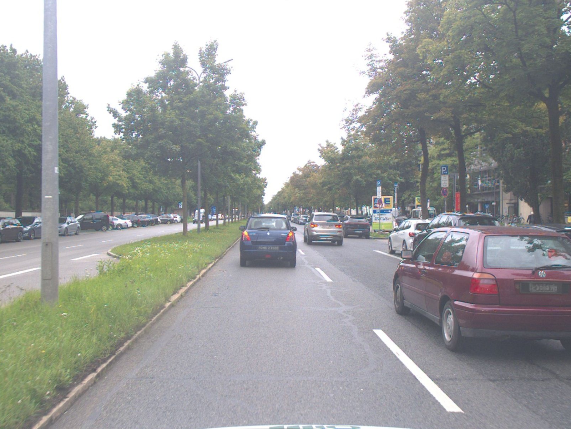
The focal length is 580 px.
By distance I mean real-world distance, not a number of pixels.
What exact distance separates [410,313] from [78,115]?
52961 mm

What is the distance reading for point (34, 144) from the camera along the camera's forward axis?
37.8m

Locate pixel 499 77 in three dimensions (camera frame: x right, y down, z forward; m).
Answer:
(5.80, -3.54, 15.58)

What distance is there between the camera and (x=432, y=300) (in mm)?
7362

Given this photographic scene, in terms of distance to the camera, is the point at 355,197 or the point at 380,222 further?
the point at 355,197

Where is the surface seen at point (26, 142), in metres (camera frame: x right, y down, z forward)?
(-16.42, -4.34, 36.55)

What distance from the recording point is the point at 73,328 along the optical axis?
586cm

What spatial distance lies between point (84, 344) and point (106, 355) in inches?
14.0

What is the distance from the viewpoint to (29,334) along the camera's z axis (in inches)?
200

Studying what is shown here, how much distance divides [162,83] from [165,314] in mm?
22915

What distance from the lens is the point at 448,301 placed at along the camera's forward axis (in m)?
6.69

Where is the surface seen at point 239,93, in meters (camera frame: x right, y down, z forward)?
(-2.27, -5.72, 28.63)

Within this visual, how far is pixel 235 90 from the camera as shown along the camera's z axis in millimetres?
28758

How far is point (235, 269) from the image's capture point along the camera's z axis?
52.4 feet

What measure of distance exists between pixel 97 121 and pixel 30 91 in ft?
36.2

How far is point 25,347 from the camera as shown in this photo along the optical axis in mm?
4824

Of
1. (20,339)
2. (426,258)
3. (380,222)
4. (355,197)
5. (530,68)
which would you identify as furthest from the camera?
(355,197)

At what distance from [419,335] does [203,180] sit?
34238 millimetres

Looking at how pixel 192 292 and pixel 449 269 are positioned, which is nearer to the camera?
pixel 449 269

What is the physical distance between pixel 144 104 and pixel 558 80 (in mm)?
18223

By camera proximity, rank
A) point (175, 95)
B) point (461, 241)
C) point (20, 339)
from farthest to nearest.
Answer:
point (175, 95) → point (461, 241) → point (20, 339)

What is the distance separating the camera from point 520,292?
557 centimetres
